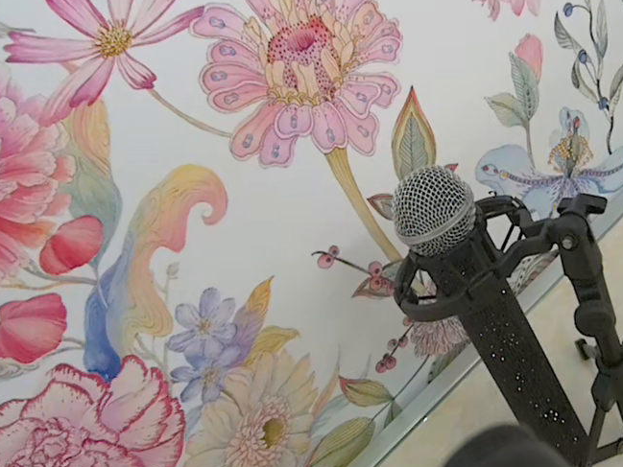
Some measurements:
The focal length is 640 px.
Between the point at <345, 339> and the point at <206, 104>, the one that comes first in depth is the point at <206, 104>.
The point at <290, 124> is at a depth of 46.9 cm.
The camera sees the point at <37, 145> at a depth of 41.1 cm.
